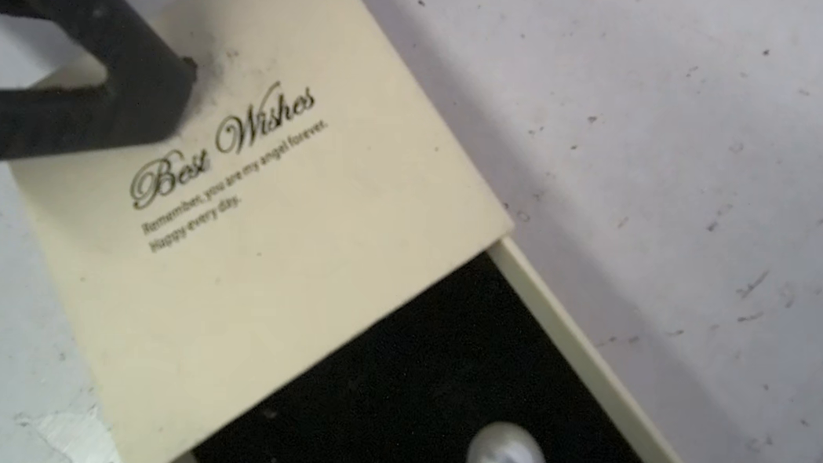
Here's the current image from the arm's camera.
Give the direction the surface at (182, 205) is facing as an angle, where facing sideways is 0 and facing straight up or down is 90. 89 degrees
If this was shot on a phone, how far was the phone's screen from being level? 16 degrees
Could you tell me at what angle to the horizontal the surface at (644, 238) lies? 0 degrees
